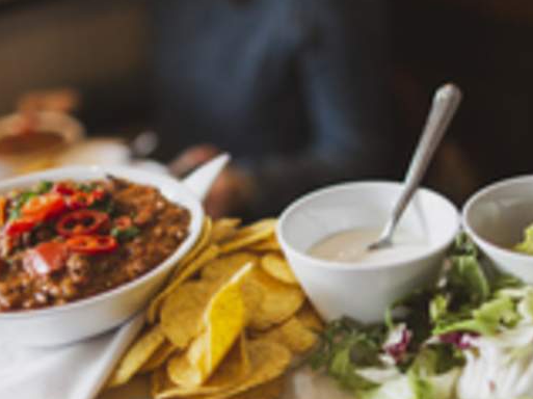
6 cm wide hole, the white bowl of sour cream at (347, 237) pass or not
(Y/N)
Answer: N
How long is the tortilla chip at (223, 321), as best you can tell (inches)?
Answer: 2.8 in
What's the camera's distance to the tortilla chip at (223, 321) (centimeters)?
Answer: 74.3 cm
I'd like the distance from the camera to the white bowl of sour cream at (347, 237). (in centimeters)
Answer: 79.8 cm
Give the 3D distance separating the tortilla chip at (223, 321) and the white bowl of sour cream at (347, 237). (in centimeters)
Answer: 10.6 cm
